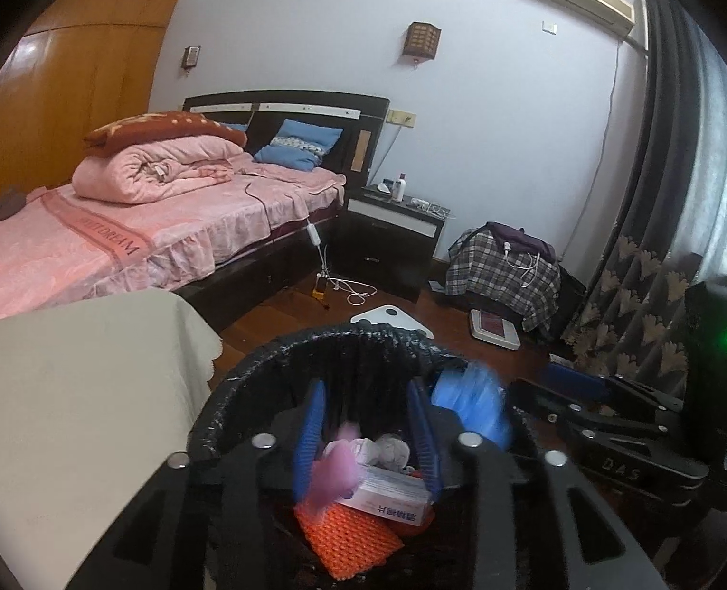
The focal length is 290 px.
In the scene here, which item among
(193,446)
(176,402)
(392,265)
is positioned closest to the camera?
(193,446)

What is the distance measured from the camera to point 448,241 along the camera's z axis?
1.664 meters

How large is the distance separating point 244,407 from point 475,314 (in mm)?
1398

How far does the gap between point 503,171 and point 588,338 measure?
1.009m

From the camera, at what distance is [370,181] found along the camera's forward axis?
166.8 cm

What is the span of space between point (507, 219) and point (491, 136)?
49.2cm

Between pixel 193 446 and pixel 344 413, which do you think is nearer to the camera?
pixel 193 446

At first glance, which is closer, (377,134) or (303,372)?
(303,372)

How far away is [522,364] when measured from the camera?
3.970 feet

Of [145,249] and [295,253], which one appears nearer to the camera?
[145,249]

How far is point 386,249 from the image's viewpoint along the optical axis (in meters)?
1.430

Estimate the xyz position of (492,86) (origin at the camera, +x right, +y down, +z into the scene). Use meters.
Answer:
(0.717, -1.191, 1.211)

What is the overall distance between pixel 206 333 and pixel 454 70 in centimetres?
176.4

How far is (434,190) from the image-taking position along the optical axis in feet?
5.165

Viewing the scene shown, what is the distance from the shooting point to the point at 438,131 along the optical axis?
1427 millimetres

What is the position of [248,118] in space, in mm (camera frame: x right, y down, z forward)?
(-828, -1288, 1702)

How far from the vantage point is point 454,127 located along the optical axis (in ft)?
4.559

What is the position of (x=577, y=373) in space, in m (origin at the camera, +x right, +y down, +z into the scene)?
(0.159, 0.056, 0.167)

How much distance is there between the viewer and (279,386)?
0.277 metres

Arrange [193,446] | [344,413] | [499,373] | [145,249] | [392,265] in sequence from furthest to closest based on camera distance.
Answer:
[392,265] → [499,373] → [145,249] → [344,413] → [193,446]

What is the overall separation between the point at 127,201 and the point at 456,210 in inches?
63.25

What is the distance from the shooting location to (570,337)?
129.0 cm

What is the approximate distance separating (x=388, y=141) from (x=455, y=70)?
2.037 ft
